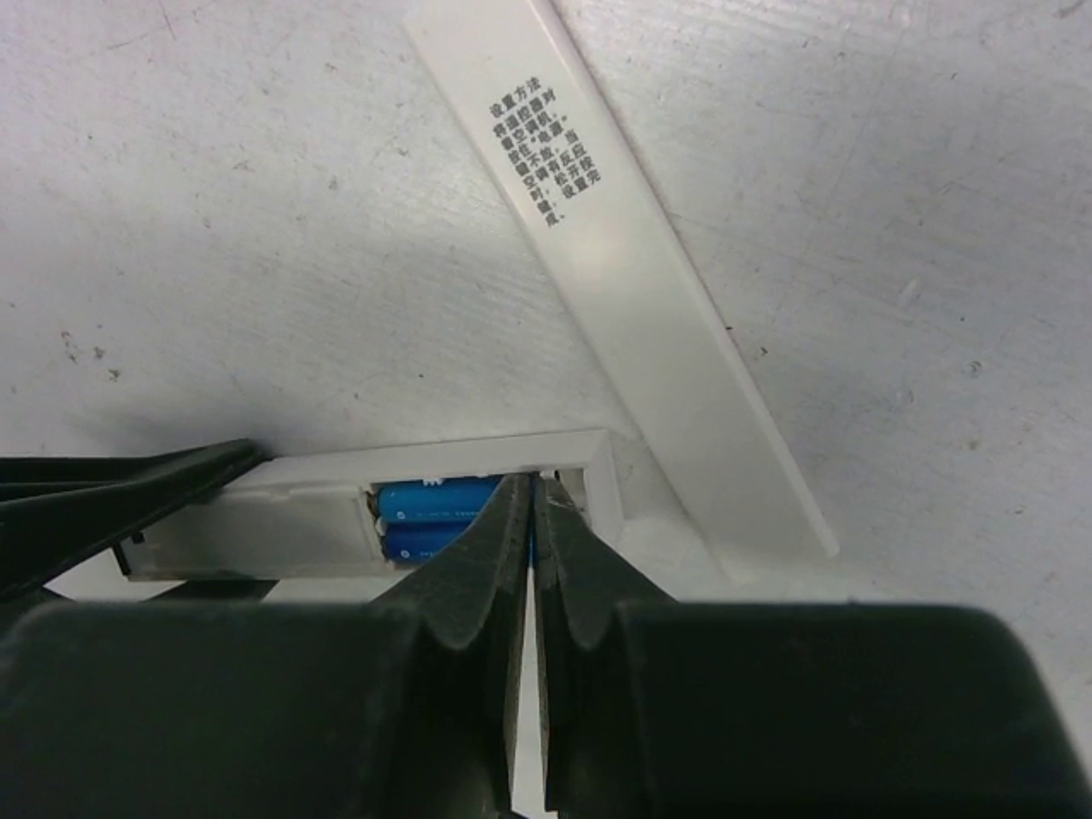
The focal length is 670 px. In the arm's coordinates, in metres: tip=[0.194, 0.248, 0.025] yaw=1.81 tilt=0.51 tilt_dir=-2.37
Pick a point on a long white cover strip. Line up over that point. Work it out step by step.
Long white cover strip: pixel (502, 58)
Going straight down, the gripper lands at: (547, 458)
Gap right in the image ≈ -0.011 m
Gap up in the image ≈ 0.087 m
Image right, in the arm's axes = (cos(yaw), sin(yaw)) = (cos(1.81), sin(1.81)) = (-0.237, 0.972)
Image up, in the arm's axes = (-sin(yaw), cos(yaw)) = (-0.972, -0.237)
Move = gap right * image right + gap up * image up = -0.011 * (-0.237, 0.972) + 0.087 * (-0.972, -0.237) = (-0.082, -0.031) m
Target = tip + move = (0.194, 0.248) + (-0.082, -0.031) = (0.112, 0.217) m
Length of the move = sqrt((-0.082)^2 + (-0.031)^2) = 0.088 m
Lined up to begin with (within 0.02 m)? 0.088 >= 0.02, so no
